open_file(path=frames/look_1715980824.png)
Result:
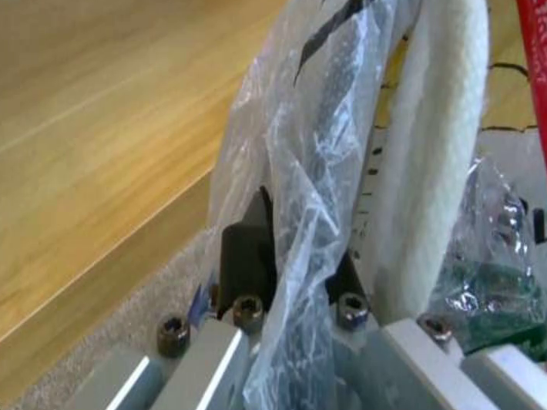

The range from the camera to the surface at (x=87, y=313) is 320 mm.
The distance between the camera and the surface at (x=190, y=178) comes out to 362 mm.
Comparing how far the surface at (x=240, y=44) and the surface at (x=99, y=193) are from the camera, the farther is the surface at (x=240, y=44).
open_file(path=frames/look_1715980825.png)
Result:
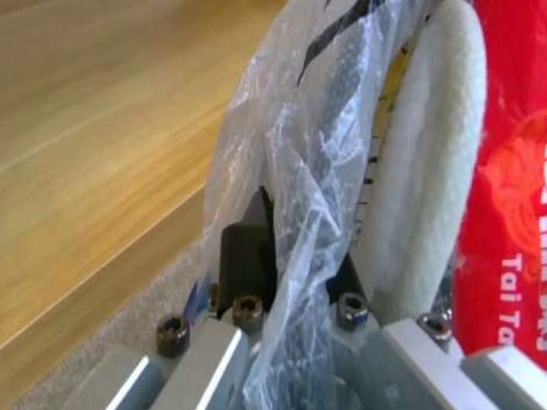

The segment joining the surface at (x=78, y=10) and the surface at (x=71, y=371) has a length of 344 mm.
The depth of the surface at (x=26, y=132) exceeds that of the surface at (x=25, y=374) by 55 mm.
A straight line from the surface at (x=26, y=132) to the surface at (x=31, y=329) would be 163 mm long.
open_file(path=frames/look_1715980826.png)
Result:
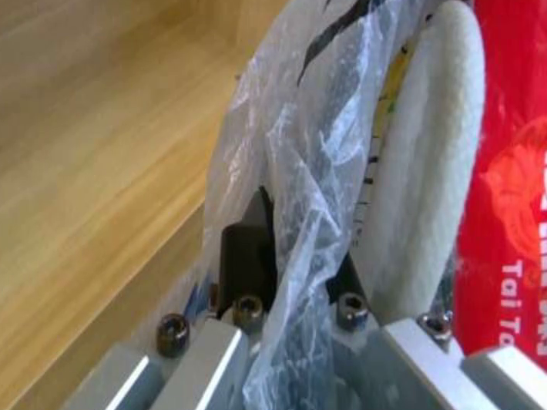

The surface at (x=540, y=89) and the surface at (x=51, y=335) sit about 317 mm from each other.
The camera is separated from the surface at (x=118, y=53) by 453 mm.
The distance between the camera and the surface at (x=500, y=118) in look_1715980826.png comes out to 124 mm.
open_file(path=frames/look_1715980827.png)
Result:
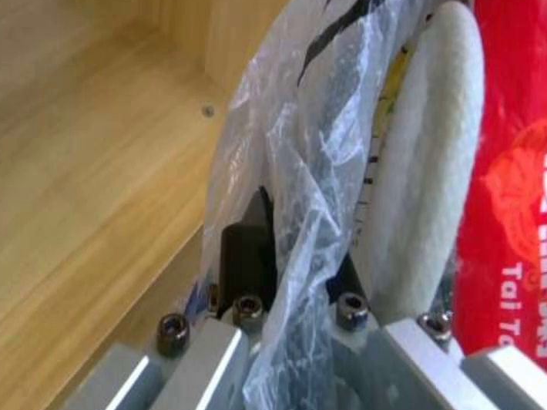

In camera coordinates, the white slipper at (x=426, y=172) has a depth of 106 mm.
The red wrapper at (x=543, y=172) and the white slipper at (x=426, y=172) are 46 mm apart.
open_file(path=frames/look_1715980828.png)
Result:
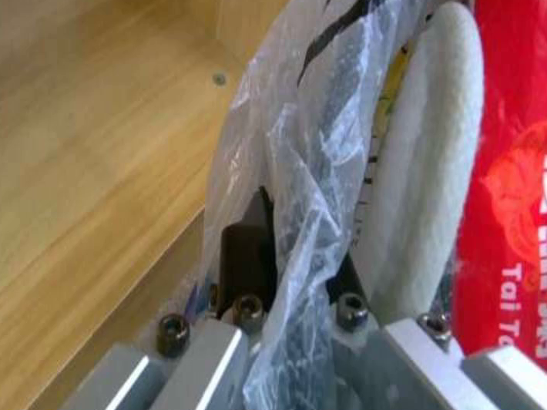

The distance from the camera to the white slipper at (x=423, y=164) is 105 mm.
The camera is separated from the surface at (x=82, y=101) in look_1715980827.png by 374 mm.
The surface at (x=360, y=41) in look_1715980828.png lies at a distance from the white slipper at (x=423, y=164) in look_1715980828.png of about 33 mm.
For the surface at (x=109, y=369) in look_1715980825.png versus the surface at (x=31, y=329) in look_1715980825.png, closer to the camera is the surface at (x=109, y=369) in look_1715980825.png.
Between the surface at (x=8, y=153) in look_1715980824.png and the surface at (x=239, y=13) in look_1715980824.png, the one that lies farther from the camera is the surface at (x=239, y=13) in look_1715980824.png.
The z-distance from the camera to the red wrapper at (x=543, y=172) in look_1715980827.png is 123 mm.
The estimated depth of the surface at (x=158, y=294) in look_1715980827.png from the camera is 309 mm.
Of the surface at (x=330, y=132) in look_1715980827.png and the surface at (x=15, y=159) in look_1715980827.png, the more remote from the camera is the surface at (x=15, y=159) in look_1715980827.png.
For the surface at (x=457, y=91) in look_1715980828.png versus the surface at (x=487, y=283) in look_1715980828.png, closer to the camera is the surface at (x=457, y=91) in look_1715980828.png.
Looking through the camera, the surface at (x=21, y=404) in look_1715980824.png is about 301 mm away.
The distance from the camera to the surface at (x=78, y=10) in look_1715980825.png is 475 mm.
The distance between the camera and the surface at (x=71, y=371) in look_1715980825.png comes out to 346 mm.
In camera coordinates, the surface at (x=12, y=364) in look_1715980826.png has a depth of 259 mm.
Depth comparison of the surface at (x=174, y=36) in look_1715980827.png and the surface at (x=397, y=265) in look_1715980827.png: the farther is the surface at (x=174, y=36) in look_1715980827.png.
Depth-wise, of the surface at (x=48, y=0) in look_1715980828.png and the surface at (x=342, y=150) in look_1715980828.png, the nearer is the surface at (x=342, y=150) in look_1715980828.png.
